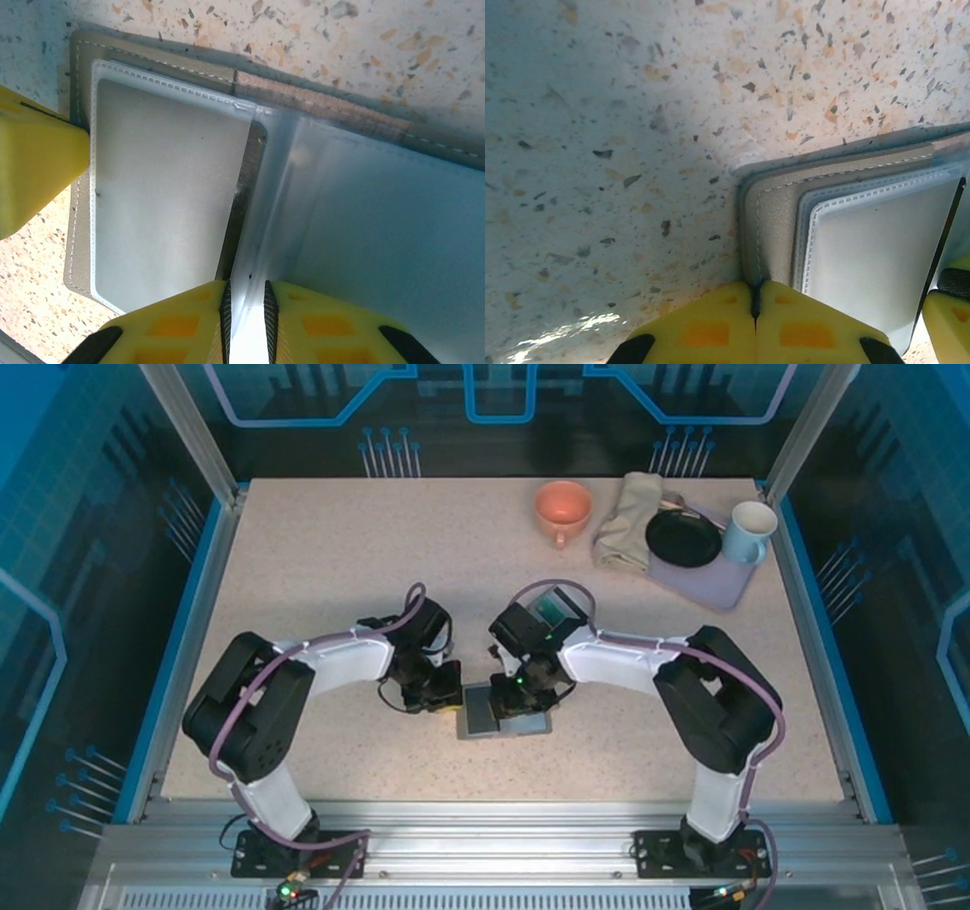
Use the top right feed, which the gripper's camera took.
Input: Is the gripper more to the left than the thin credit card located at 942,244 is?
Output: yes
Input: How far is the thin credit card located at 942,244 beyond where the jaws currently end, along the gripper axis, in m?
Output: 0.029 m
